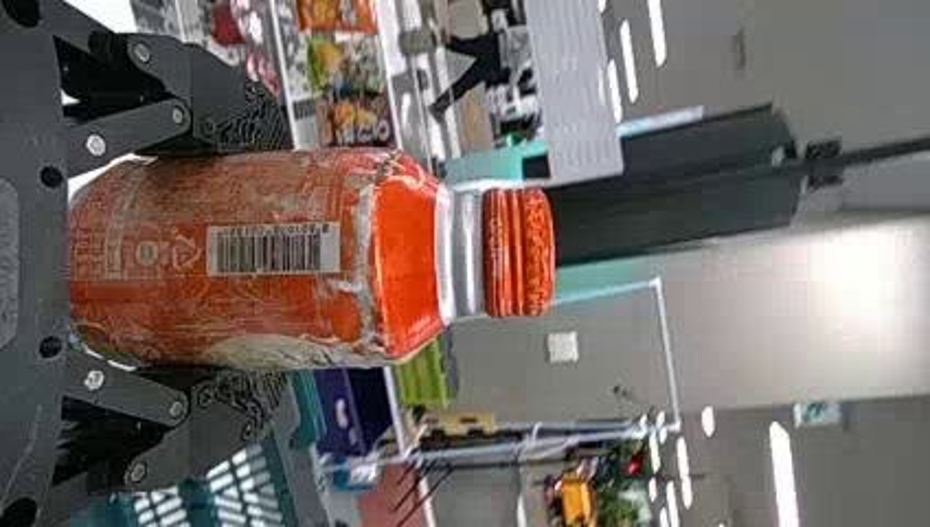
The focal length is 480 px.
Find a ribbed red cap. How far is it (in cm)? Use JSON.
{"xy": [518, 214], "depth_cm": 13.3}
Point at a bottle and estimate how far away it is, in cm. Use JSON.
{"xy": [279, 260], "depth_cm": 12.1}
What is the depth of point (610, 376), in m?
2.111
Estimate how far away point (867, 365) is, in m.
1.872
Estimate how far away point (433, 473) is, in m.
3.222
